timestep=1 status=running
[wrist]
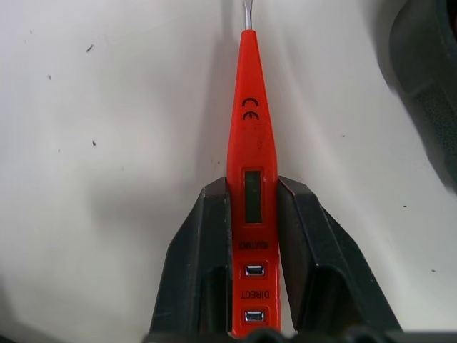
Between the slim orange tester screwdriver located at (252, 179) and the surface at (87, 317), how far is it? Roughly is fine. 8 centimeters
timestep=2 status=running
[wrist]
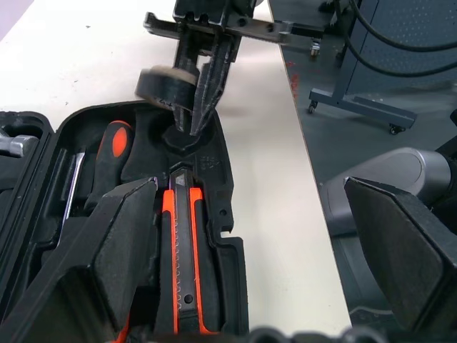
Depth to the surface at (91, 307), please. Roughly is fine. 6 centimeters
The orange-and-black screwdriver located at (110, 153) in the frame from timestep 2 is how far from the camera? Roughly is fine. 22 centimeters
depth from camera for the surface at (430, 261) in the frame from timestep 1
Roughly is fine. 10 centimeters
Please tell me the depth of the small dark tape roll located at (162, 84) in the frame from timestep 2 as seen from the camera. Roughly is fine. 20 centimeters
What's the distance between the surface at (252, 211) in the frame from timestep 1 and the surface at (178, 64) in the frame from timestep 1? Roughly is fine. 6 centimeters
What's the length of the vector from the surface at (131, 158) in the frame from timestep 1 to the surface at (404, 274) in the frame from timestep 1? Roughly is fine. 11 centimeters
